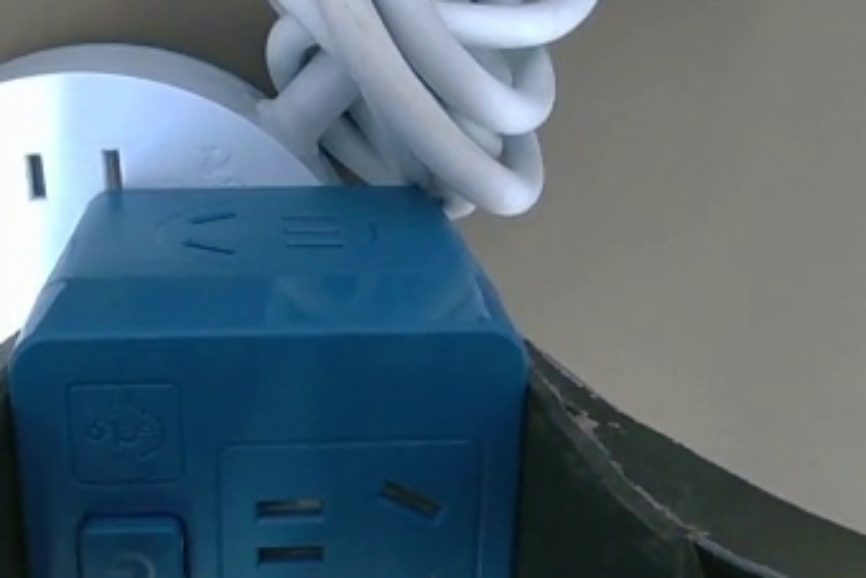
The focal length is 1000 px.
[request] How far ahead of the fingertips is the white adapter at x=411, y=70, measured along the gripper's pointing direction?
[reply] Something like 0.03 meters.
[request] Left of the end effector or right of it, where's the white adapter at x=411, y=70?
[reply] My answer: right.
